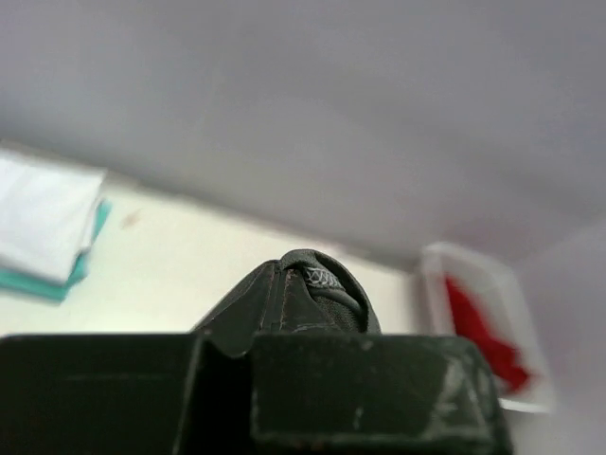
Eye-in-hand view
How far away does the spot at column 20, row 69 sit from the point where this was shot?
A: 235 cm
B: 112 cm
C: 54 cm

C

Which is the far one, the spot at column 599, row 197 or the spot at column 269, row 24?
A: the spot at column 269, row 24
B: the spot at column 599, row 197

B

closer one? the spot at column 368, row 255 / the spot at column 158, row 103
A: the spot at column 368, row 255
B: the spot at column 158, row 103

B

So how far away from us is the spot at column 287, row 320 in this picture?
A: 9 cm
B: 5 cm

A

How much distance separates the camera from the spot at column 385, row 187?
A: 45 cm
B: 114 cm
C: 71 cm

C

need distance the spot at column 158, row 103 to the spot at column 385, row 187
A: 90 cm
B: 42 cm

B

